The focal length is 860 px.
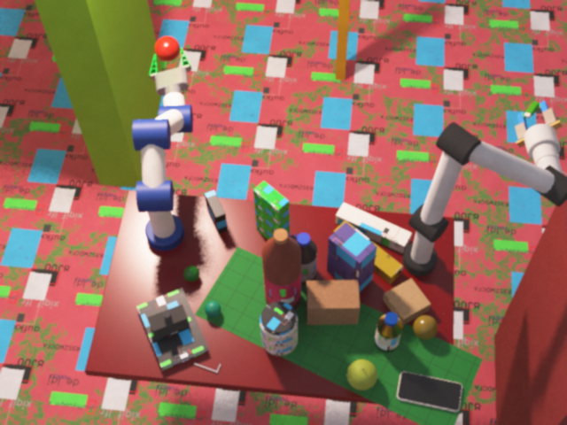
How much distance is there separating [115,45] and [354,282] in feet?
3.86

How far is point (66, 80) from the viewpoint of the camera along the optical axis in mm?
2681

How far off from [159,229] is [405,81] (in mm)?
1601

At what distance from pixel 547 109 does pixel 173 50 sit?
3.334 feet

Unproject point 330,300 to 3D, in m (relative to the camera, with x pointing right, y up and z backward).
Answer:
(0.110, -0.205, -2.015)

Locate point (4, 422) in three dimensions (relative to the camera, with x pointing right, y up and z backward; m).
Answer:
(-0.876, -0.661, -2.718)

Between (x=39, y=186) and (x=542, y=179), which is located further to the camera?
(x=39, y=186)

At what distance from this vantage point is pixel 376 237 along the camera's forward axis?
2.18 metres

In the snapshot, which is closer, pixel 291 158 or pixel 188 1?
pixel 291 158

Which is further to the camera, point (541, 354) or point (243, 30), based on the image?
point (243, 30)

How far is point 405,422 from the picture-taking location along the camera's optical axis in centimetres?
269.5

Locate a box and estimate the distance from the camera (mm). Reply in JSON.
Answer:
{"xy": [407, 301], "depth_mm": 2069}

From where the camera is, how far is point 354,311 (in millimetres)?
2017

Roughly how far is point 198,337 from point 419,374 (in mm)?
523

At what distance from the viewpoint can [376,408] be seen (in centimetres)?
272.0

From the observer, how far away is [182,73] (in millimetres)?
2337

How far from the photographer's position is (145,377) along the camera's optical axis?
6.633 ft

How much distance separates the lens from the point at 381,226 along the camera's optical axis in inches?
85.81
